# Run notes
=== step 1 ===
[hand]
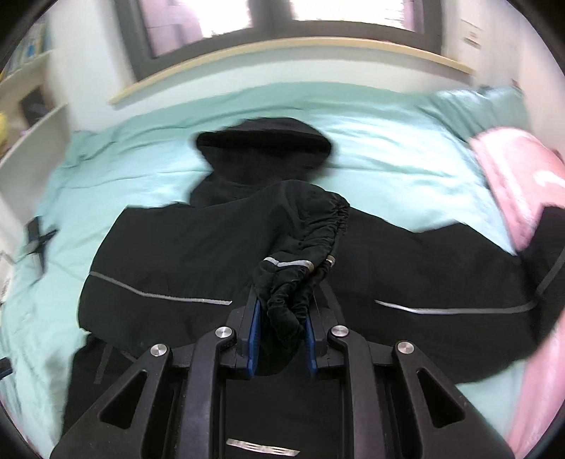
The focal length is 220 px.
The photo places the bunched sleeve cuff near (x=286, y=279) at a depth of 0.098m.
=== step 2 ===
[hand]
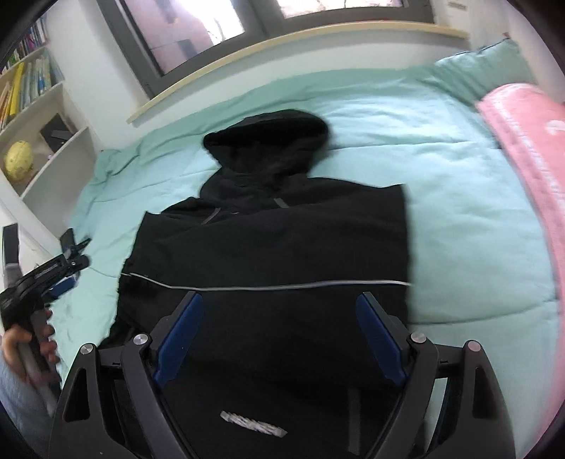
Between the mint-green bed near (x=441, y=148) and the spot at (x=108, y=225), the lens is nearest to the mint-green bed near (x=441, y=148).
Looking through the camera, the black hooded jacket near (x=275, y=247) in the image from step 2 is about 0.293m away.
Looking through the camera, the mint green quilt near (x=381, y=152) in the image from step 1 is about 0.394m away.
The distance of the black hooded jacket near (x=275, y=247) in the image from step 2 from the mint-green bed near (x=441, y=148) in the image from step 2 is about 0.371m.
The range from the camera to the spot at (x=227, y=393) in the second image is 0.187m.
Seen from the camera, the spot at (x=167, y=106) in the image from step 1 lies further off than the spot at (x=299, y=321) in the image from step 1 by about 0.509m.
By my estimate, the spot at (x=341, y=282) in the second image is 0.232m from the camera.
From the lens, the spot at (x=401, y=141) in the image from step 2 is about 0.358m away.
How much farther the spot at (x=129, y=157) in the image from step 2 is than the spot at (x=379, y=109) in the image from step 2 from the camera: 0.346m.
